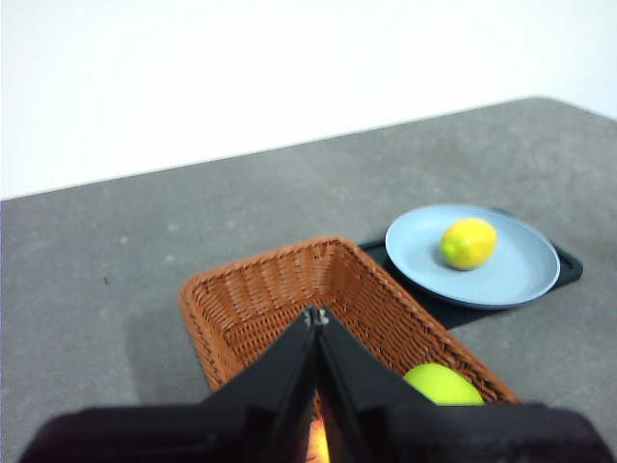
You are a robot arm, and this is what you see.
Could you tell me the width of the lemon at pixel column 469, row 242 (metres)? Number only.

0.064

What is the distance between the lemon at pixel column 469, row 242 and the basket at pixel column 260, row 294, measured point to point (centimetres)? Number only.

24.5

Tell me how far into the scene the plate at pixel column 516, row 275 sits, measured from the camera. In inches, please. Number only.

20.6

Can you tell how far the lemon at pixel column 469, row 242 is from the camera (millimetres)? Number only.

506

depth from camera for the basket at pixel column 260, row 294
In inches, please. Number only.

18.4

